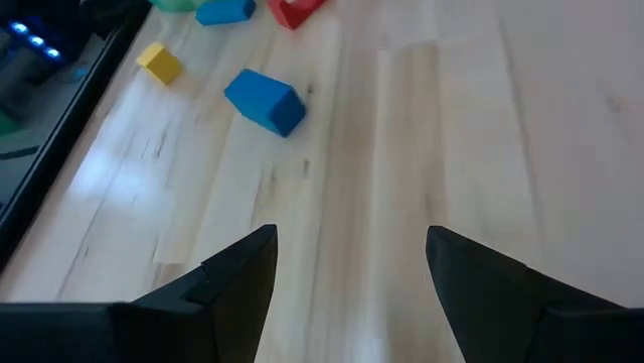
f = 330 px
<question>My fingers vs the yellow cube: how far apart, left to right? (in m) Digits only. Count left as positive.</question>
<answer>+0.186</answer>
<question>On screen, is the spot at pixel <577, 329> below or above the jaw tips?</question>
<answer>below</answer>
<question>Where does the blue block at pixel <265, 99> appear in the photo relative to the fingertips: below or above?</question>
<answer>above</answer>
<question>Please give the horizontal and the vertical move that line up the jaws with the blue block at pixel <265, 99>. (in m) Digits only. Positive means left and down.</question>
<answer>[+0.055, -0.032]</answer>
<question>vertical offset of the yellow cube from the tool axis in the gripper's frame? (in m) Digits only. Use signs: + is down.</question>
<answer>-0.055</answer>
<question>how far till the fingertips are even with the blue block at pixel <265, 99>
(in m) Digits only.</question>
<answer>0.153</answer>
